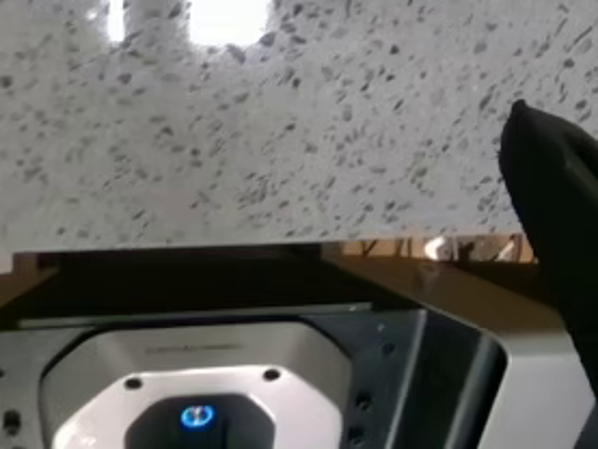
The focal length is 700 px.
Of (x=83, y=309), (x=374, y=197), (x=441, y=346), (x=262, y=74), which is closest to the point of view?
(x=262, y=74)

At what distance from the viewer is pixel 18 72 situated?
158mm

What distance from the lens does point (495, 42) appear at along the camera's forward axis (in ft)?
0.606

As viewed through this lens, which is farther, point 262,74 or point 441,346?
point 441,346

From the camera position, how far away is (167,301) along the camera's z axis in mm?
305

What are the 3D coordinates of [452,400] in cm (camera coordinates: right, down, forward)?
(6.9, 8.1, 34.6)

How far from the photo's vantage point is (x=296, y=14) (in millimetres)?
166

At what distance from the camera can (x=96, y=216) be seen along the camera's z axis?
194 millimetres

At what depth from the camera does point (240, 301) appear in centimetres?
31.3

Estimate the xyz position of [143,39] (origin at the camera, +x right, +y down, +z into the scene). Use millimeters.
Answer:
(-37, -44, 161)

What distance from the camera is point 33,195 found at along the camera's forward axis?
0.603 feet

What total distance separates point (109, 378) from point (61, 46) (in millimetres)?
178

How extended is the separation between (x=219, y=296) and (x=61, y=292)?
0.229 ft

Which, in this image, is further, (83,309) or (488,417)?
(488,417)

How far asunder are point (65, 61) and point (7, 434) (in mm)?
224

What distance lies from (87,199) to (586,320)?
13.1 cm

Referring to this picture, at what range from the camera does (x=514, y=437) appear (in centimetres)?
35.4

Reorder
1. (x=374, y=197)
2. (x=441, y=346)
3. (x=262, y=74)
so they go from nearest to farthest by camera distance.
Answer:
(x=262, y=74)
(x=374, y=197)
(x=441, y=346)

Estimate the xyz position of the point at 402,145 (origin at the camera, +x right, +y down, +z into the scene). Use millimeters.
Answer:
(28, -22, 201)

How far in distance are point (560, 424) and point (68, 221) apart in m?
0.263

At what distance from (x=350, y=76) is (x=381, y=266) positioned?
17.7cm

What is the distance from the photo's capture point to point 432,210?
221mm

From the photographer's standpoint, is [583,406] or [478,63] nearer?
[478,63]
